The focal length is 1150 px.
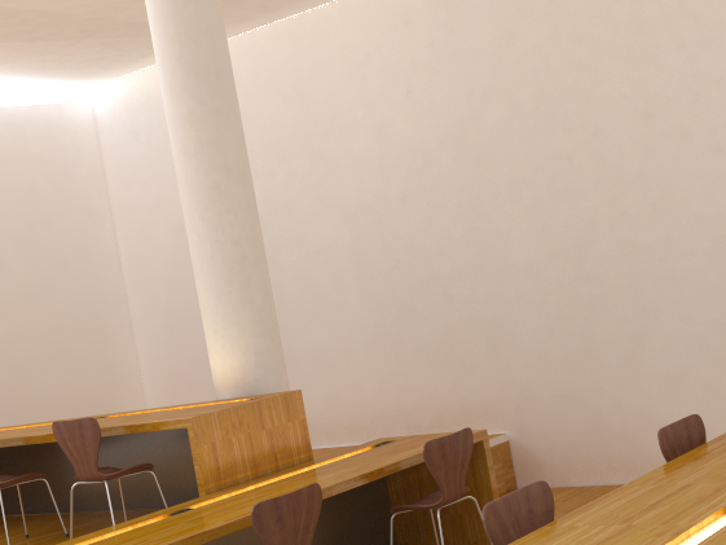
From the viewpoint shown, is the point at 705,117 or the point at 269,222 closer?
the point at 705,117

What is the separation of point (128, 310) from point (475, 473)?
4.71m

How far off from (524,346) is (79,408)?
3981 mm

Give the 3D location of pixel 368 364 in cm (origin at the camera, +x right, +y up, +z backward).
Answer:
(4, -66, -823)

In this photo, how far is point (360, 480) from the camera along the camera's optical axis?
528cm

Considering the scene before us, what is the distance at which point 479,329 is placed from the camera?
756 cm

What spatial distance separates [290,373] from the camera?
28.7 feet

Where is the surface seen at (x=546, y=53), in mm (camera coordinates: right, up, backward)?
(1133, 1348, -7020)

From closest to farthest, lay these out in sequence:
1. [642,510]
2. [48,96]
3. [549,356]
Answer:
[642,510], [549,356], [48,96]

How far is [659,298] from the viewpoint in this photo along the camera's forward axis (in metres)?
6.67

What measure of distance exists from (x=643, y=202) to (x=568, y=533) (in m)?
3.72

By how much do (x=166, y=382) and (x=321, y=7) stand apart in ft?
11.4

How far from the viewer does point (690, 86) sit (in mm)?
6422

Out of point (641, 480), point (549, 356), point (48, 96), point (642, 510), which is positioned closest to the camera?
point (642, 510)

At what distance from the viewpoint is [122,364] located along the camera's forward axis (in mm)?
9805

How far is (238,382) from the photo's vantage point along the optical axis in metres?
6.58

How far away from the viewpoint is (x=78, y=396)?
9.45 meters

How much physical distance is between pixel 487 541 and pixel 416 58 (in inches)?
130

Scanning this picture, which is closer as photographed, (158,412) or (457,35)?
(158,412)

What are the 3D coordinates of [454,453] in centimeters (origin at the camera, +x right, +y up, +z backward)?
(44, -86, -542)

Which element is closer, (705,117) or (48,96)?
(705,117)

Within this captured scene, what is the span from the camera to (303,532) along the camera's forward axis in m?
4.60

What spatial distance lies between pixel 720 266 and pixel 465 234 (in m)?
1.79
